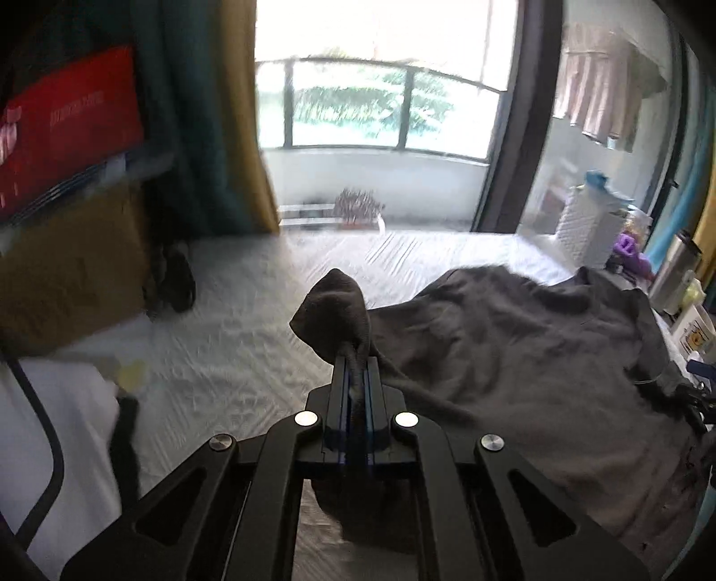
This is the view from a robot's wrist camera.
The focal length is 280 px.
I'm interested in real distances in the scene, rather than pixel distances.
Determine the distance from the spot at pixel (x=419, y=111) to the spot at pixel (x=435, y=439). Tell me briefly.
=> Around 1.940 m, point to point.
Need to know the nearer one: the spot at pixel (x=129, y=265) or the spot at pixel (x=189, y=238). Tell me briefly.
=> The spot at pixel (x=129, y=265), by the look of it.
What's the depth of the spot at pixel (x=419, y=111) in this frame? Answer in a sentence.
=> The spot at pixel (x=419, y=111) sits about 1.488 m away.
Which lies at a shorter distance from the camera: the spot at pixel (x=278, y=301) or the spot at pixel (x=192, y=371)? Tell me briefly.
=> Closer: the spot at pixel (x=192, y=371)
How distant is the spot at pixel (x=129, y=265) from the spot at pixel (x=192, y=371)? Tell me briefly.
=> Best guess: 0.110 m.
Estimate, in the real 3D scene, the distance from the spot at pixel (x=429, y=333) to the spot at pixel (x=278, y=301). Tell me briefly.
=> 0.142 m or so.
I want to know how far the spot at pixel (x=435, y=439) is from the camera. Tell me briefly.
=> 0.067 m, roughly.
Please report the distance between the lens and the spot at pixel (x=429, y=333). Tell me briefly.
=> About 0.228 m.
